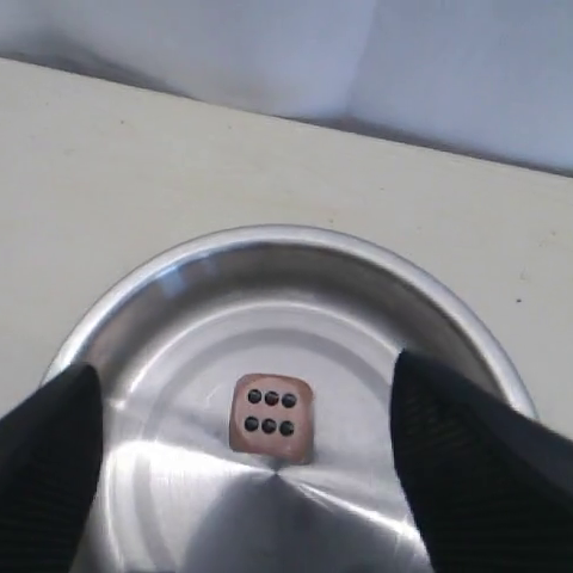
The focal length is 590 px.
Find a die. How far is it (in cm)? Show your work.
Location: (272, 405)
Opposite edges: (230, 410), (312, 423)
Span in the image = sqrt((312 - 230)**2 + (423 - 410)**2) = 83 px
True span ~ 3.0 cm
Depth = focal length * true span / span in the image = 590 * 3.0 / 83 = 21.3 cm
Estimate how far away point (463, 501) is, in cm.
8.6
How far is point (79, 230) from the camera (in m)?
0.293
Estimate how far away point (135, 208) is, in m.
0.294
